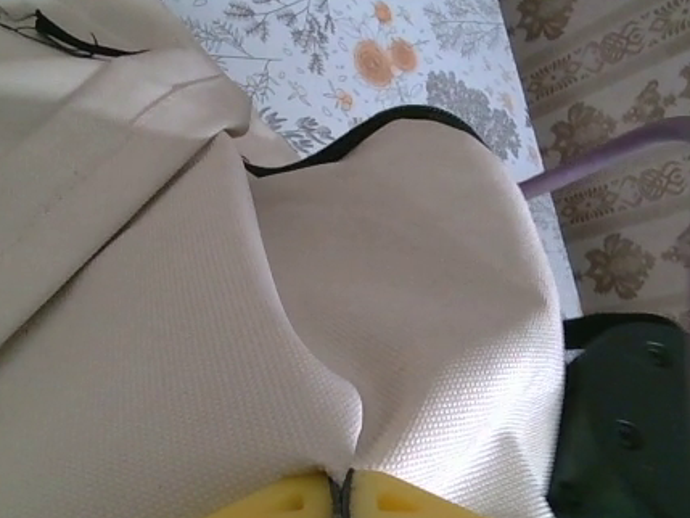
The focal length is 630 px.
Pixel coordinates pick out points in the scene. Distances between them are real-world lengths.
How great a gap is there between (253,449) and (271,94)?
1.171 feet

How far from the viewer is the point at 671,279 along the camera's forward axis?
60.3cm

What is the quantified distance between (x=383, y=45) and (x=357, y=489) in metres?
0.480

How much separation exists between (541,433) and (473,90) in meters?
0.501

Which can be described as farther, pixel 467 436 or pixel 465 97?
pixel 465 97

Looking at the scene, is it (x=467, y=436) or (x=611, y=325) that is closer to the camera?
(x=467, y=436)

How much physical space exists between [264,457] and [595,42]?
64.9 cm

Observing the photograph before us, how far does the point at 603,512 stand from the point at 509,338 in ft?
0.141

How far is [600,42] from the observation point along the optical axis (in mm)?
633

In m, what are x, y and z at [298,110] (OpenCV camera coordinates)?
(-0.033, -0.103, 0.437)

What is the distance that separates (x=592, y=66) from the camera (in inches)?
25.26

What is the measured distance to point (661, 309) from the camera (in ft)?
2.013

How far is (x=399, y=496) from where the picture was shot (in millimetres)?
80

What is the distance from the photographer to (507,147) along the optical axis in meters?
0.600

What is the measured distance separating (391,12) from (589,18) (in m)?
0.236

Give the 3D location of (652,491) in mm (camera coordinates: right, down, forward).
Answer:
(62, 47, 126)

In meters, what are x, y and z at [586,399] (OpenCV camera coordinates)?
(0.052, 0.030, 0.136)

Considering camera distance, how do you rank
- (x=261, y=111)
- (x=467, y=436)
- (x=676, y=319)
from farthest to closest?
(x=676, y=319)
(x=261, y=111)
(x=467, y=436)

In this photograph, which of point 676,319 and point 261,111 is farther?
point 676,319

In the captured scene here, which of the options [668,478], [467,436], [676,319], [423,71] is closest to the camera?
[467,436]

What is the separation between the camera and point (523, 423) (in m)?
0.123

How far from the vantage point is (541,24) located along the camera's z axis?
0.680 metres

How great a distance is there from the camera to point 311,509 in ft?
0.253
